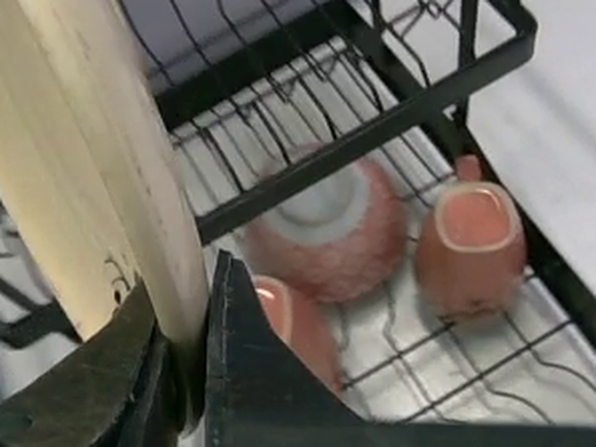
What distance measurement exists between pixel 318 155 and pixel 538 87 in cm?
33.9

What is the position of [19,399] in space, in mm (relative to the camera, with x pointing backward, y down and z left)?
(-81, 18, 29)

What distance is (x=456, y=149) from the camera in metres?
0.543

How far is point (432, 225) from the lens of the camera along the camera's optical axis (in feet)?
1.497

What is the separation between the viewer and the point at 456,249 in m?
0.445

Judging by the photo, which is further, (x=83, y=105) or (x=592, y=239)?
(x=592, y=239)

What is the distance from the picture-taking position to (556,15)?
633 mm

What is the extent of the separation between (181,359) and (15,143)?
0.115 meters

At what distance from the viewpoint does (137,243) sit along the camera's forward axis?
10.2 cm

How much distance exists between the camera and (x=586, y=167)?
57.6cm

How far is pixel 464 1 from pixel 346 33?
0.240 m

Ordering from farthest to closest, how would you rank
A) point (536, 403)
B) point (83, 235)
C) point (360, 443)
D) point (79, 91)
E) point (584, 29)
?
1. point (584, 29)
2. point (536, 403)
3. point (83, 235)
4. point (79, 91)
5. point (360, 443)

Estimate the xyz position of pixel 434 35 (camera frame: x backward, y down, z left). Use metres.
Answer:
(-0.642, -0.153, -0.109)

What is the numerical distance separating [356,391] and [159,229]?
44.4cm

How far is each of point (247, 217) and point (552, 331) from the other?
0.266 metres

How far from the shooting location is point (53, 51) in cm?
9.2

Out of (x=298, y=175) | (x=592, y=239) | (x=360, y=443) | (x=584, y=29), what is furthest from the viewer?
(x=584, y=29)

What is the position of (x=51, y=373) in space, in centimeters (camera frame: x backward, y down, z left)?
(-8.9, 1.7, 2.8)

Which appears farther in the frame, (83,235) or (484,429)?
(83,235)

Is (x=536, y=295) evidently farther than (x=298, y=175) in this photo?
Yes

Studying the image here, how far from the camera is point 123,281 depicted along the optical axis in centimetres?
18.5

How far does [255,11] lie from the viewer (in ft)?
2.071

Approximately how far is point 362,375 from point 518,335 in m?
0.103
